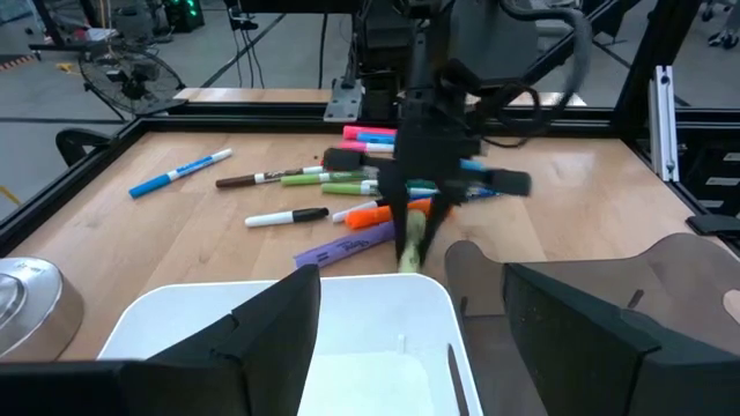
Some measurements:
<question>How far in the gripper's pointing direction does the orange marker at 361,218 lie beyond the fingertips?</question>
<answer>10.6 in ahead.</answer>
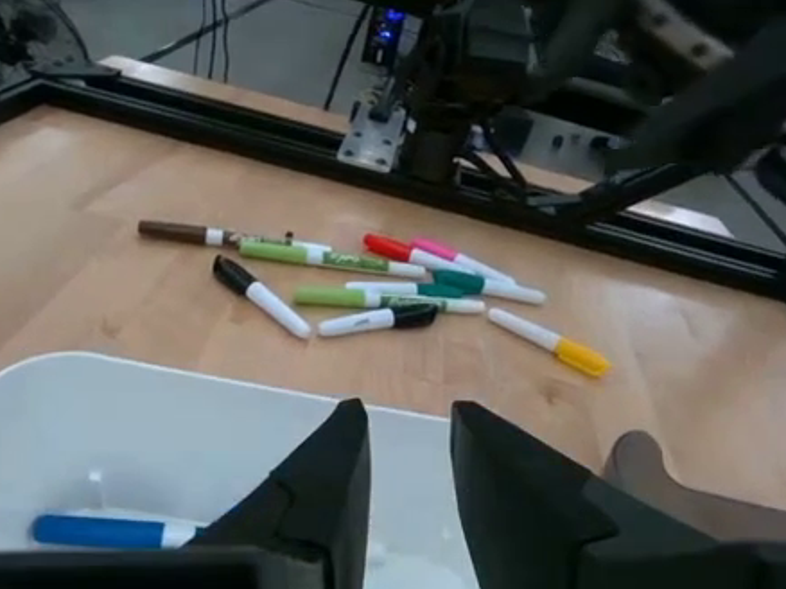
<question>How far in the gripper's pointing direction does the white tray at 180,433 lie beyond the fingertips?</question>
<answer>3.6 in ahead.</answer>
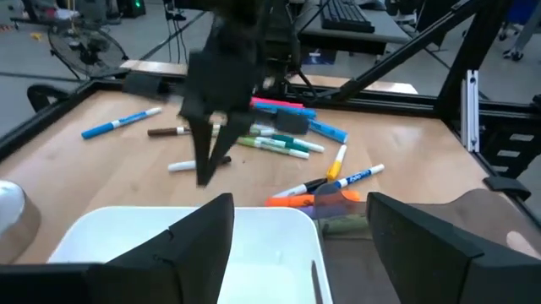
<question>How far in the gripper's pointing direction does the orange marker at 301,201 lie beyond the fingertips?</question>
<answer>8.1 in ahead.</answer>
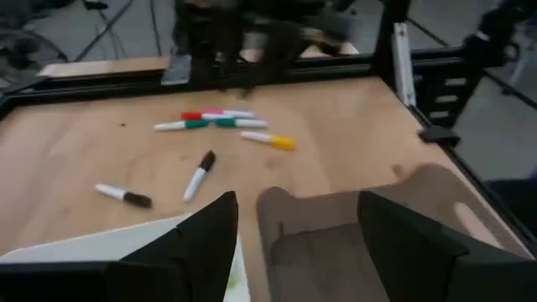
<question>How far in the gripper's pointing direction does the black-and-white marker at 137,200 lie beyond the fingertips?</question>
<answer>7.9 in ahead.</answer>
